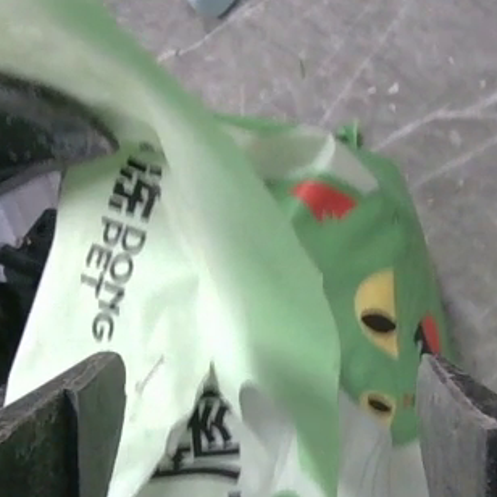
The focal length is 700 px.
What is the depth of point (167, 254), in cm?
19.1
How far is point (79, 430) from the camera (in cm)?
11.9
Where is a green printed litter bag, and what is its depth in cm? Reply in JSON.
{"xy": [239, 267], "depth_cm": 16.9}
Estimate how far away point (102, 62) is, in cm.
16.0
